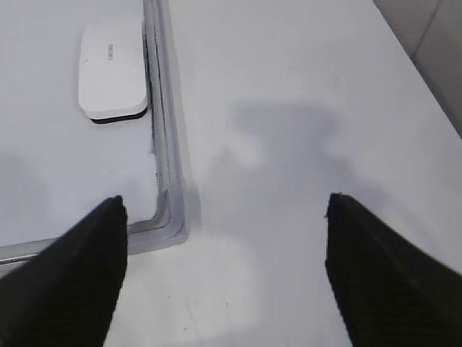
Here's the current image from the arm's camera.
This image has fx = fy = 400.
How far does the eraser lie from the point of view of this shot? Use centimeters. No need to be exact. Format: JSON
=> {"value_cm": 38}
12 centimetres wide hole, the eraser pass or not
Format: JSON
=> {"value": true}
